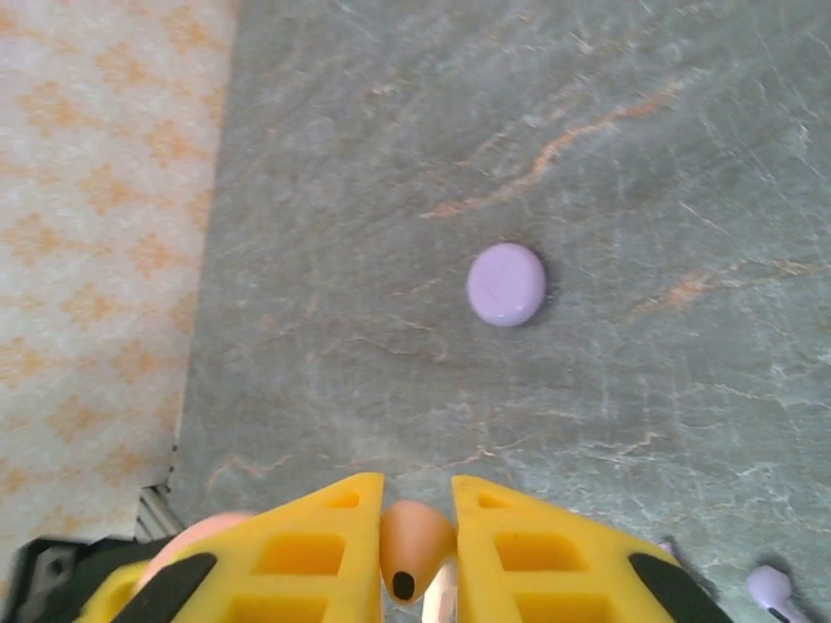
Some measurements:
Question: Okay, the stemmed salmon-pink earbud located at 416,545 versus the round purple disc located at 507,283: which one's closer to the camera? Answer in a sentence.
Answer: I'd say the stemmed salmon-pink earbud.

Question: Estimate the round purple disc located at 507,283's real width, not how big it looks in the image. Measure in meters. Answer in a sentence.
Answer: My estimate is 0.049 m.

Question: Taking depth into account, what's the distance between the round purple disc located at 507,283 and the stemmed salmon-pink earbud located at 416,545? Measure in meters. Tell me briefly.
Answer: About 0.222 m.

